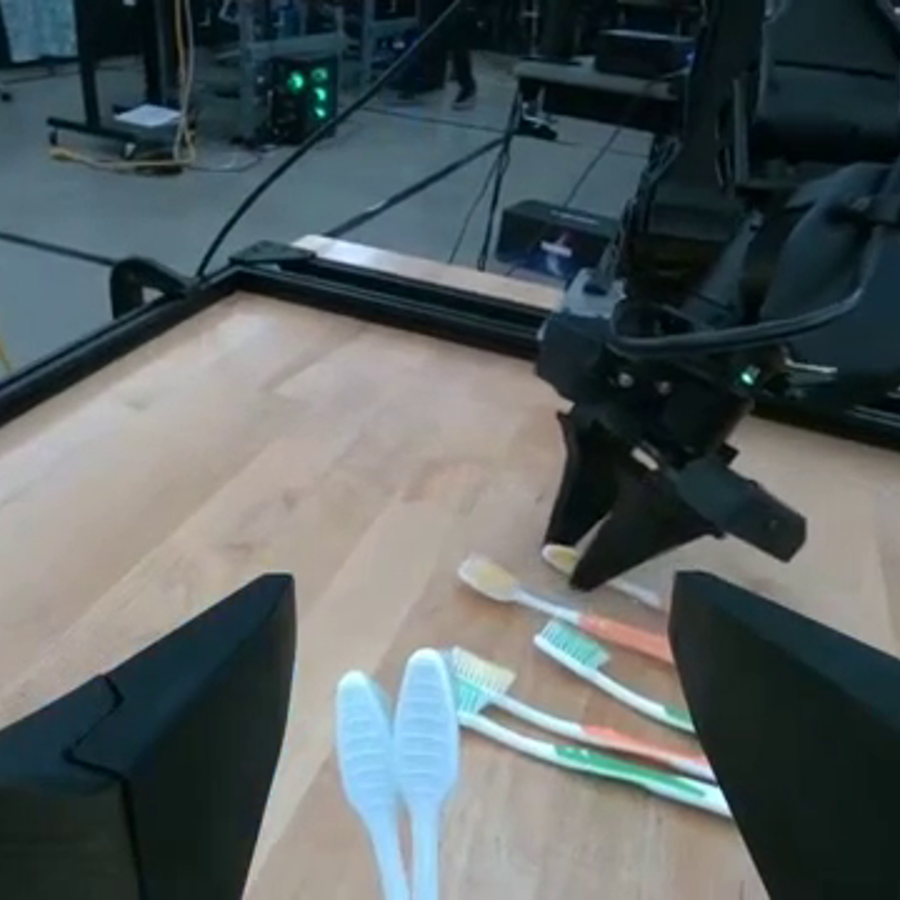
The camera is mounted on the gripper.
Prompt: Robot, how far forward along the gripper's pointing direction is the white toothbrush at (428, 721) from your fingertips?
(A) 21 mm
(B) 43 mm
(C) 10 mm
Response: B

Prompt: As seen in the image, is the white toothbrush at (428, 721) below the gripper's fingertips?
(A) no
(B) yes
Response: B

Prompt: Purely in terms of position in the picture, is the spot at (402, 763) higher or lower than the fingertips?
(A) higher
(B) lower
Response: B

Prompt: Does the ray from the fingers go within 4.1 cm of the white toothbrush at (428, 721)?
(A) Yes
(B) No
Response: B

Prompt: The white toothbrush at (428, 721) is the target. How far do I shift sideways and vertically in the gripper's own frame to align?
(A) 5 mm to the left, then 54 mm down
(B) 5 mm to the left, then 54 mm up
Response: A

